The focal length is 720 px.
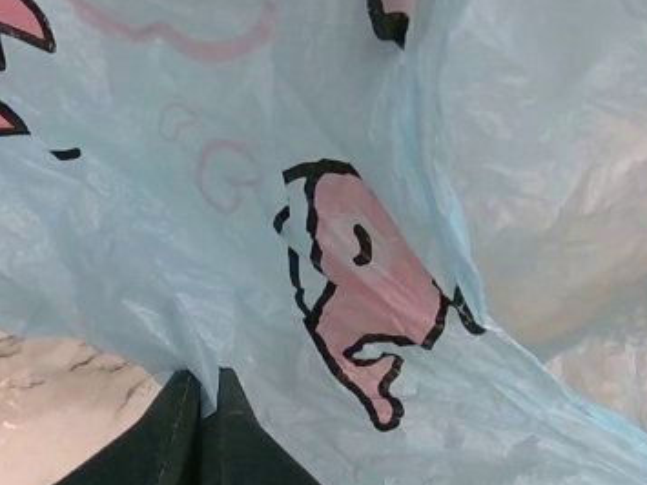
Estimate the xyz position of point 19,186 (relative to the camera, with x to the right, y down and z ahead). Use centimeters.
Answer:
(-8.2, -1.5, 18.6)

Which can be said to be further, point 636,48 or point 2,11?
point 636,48

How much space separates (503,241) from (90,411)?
17.1 centimetres

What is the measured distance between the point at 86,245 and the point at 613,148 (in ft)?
0.71

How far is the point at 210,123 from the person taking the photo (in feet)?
0.75

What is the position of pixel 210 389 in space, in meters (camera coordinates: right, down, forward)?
(-0.021, 0.027, 0.128)

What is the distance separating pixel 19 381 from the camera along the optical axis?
0.23 meters

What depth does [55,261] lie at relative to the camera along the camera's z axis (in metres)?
0.19

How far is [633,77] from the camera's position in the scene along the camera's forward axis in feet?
0.99

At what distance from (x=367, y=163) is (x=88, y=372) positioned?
12.0 centimetres

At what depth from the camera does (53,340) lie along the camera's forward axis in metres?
0.23

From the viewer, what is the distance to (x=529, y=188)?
0.29 m

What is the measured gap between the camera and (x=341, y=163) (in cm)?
23.9

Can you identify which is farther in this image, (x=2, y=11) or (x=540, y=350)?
(x=540, y=350)

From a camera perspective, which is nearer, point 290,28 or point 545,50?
point 290,28

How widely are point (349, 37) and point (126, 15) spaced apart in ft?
0.24

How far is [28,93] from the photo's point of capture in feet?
0.66

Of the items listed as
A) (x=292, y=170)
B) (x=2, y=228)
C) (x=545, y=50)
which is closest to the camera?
(x=2, y=228)

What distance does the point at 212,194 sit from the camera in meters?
0.22

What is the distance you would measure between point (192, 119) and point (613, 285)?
193 mm

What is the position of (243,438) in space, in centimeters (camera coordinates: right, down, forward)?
(-1.2, 2.8, 10.1)

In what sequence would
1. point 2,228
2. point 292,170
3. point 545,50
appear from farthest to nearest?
1. point 545,50
2. point 292,170
3. point 2,228

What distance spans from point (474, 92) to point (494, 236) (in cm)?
5.5
